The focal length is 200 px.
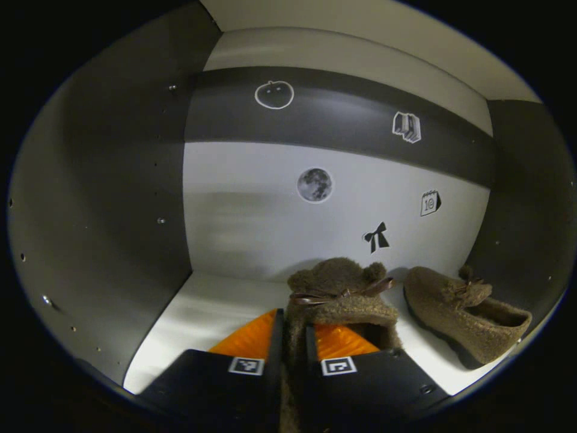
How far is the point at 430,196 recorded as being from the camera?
0.209 m

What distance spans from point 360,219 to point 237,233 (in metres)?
0.155

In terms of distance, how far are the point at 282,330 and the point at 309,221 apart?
14.9cm

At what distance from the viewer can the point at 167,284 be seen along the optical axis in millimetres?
186

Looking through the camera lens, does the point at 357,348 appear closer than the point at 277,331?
Yes

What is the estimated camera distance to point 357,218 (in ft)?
0.735

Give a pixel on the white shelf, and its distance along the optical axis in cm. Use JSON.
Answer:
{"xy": [198, 312], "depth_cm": 18.5}

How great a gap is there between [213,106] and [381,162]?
0.215 metres

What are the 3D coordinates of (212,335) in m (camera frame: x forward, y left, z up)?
(0.157, 0.082, -0.143)

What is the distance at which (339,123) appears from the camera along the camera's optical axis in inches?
7.41

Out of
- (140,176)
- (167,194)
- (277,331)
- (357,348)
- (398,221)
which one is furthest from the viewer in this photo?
(398,221)

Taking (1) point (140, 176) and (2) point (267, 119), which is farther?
(2) point (267, 119)

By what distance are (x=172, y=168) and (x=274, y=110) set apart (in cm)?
13.7

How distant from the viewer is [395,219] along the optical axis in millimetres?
222

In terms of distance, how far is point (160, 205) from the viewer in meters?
0.172

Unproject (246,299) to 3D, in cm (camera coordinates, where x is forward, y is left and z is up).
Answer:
(22.4, 5.6, -12.2)

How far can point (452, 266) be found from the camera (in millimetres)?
249

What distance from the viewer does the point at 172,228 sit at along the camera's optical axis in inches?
7.98

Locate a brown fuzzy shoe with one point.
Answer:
(338, 295)
